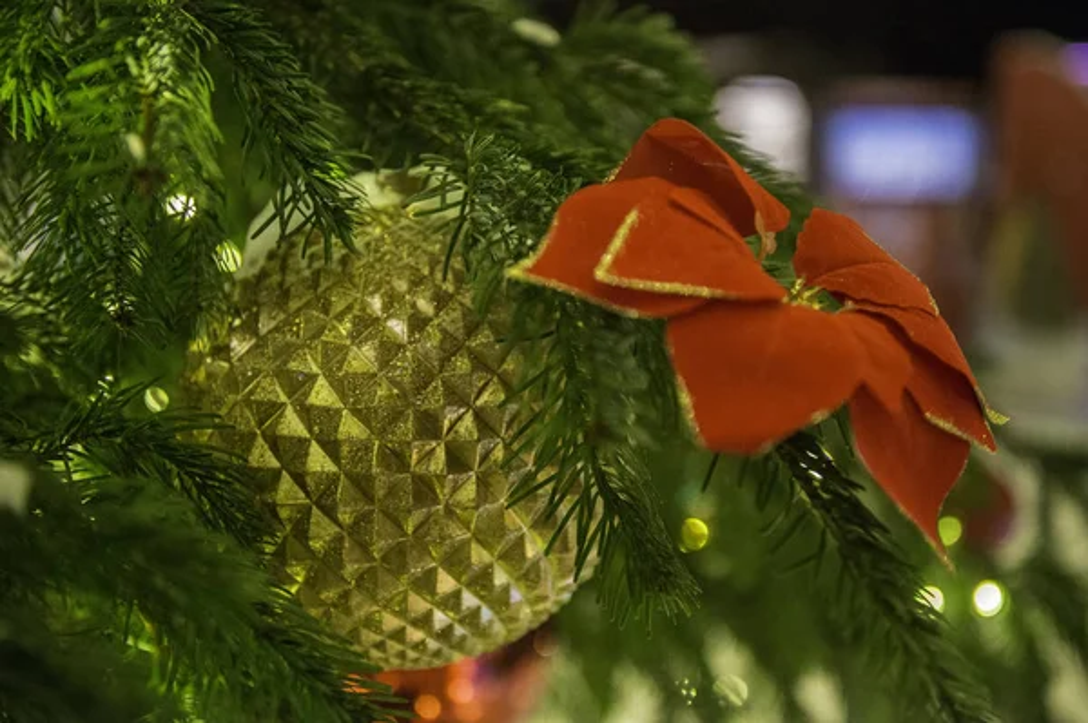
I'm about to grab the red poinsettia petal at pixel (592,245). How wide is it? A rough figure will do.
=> 31 mm
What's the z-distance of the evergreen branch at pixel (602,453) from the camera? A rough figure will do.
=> 389 mm
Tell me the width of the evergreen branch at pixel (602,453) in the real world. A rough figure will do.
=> 36 mm
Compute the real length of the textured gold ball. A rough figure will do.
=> 103 mm
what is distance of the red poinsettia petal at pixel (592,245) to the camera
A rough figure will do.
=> 381 mm
